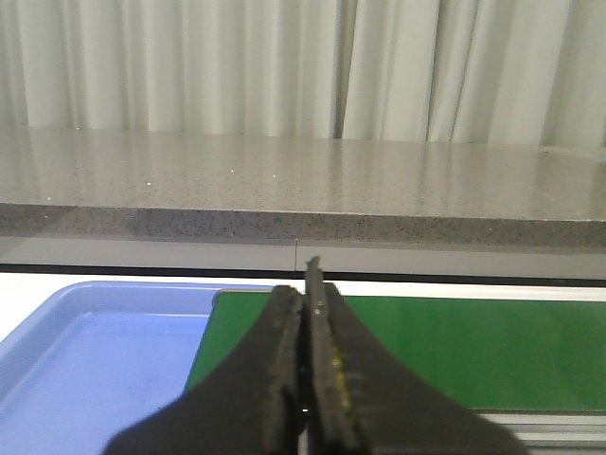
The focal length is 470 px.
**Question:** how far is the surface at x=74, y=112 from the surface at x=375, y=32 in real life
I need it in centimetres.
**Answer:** about 69.1 centimetres

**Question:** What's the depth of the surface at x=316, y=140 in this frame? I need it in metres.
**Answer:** about 1.071 metres

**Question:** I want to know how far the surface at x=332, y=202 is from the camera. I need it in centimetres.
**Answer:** about 62.8 centimetres

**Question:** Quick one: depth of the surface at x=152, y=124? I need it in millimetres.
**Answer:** about 1078 millimetres

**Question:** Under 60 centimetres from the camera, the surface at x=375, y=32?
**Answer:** nope

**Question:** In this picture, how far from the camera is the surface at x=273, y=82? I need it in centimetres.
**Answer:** about 105.0 centimetres

